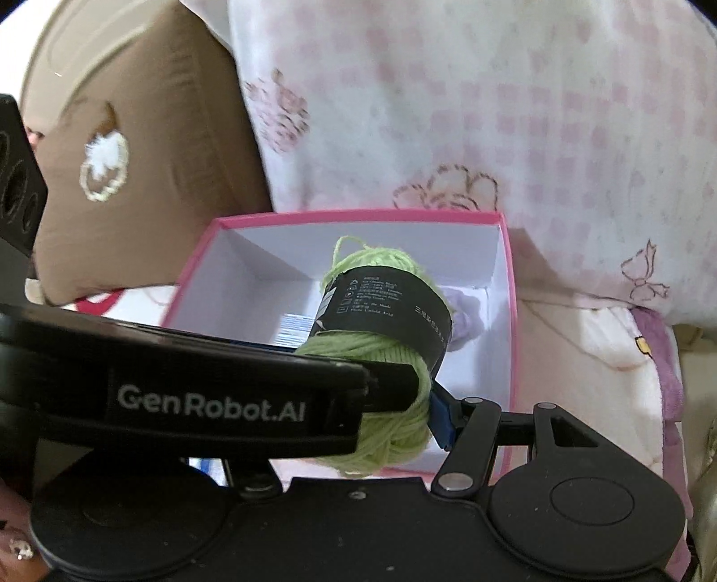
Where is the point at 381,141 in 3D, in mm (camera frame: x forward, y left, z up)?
(247, -21, 138)

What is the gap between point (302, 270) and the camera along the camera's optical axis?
1.219ft

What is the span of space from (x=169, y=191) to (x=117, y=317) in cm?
26.5

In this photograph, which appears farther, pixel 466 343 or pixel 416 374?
pixel 466 343

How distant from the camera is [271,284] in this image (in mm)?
399

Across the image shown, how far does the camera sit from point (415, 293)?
129 mm

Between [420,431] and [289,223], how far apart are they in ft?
0.809

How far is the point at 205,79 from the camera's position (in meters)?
0.249

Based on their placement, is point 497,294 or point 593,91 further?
point 497,294

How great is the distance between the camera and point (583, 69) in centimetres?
14.7

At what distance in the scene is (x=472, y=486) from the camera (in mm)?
54

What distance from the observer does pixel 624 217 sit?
0.212m

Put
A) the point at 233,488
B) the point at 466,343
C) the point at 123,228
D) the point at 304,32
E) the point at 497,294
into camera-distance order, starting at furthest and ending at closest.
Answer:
the point at 123,228
the point at 466,343
the point at 497,294
the point at 304,32
the point at 233,488

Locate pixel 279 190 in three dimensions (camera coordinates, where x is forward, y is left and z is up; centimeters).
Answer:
(31.4, 7.6, 12.1)

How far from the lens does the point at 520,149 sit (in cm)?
21.9

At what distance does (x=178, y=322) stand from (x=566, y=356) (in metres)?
0.367

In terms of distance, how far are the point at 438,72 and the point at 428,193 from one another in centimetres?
10.6

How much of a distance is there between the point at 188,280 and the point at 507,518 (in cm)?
31.5

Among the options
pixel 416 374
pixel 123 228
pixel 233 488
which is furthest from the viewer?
pixel 123 228

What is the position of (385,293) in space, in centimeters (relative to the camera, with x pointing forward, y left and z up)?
(12.7, -1.1, 0.7)

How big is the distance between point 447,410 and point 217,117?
0.334m

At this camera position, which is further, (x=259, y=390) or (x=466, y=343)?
(x=466, y=343)

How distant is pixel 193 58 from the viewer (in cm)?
23.0
